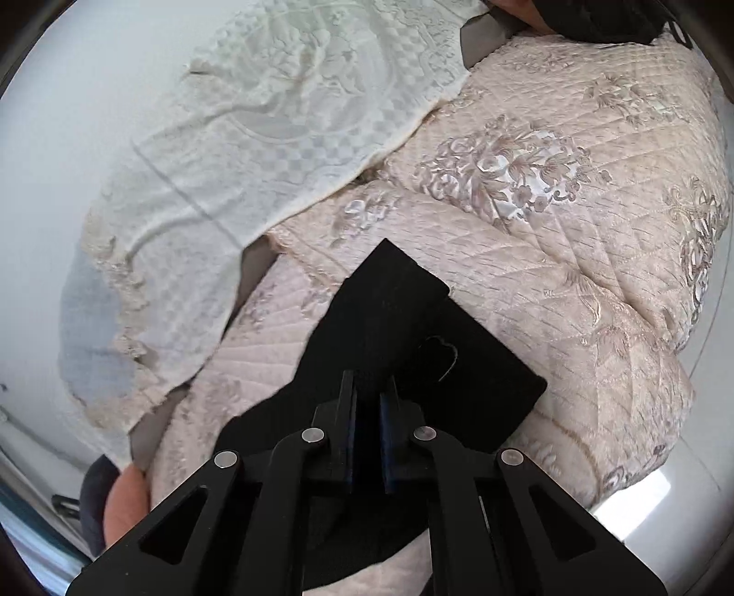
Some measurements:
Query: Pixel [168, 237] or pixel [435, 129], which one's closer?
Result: Pretty sure it's pixel [435, 129].
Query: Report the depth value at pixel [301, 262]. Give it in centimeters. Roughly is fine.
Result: 46 cm.
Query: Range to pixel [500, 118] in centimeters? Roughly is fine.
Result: It's 29 cm away.
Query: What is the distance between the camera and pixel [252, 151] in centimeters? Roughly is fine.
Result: Looks like 48 cm.
